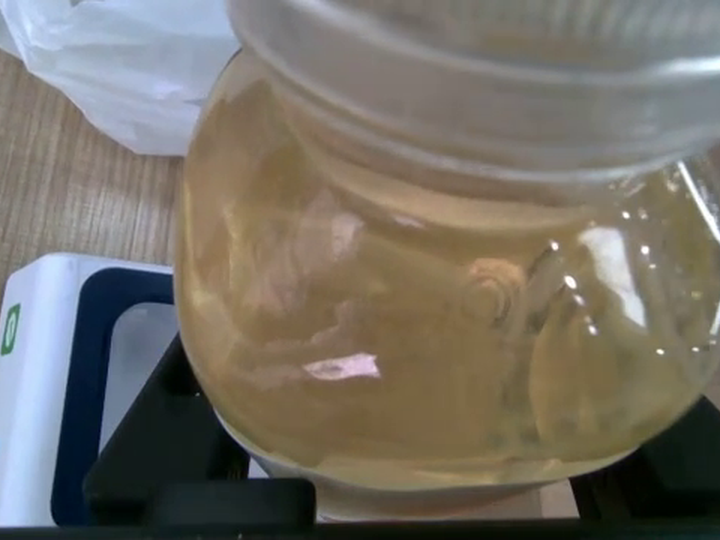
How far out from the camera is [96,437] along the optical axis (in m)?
0.154

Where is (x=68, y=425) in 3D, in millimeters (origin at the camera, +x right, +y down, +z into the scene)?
(-91, 48, 150)

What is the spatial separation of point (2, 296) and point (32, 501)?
0.090 metres

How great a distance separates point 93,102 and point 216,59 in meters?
0.056

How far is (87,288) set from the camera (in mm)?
162

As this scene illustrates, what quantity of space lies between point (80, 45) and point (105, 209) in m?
0.079

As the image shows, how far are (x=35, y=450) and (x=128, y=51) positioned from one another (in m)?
0.138

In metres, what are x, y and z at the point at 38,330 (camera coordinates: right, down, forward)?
(-0.104, 0.020, 0.155)

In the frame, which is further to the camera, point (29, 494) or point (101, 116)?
point (101, 116)

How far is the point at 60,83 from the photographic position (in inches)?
7.44

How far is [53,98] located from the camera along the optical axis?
21.8cm

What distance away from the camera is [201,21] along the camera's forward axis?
7.04 inches

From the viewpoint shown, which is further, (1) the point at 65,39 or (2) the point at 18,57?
(2) the point at 18,57

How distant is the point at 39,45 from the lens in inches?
6.53

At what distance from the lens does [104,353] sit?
161mm

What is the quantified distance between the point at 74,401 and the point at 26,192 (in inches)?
4.11

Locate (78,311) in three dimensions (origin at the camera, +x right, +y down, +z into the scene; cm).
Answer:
(-9.3, 1.4, 15.9)

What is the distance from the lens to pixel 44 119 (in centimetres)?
21.4

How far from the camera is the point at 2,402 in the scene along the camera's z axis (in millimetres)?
160

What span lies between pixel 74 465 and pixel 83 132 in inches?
5.98

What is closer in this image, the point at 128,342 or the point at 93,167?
the point at 128,342
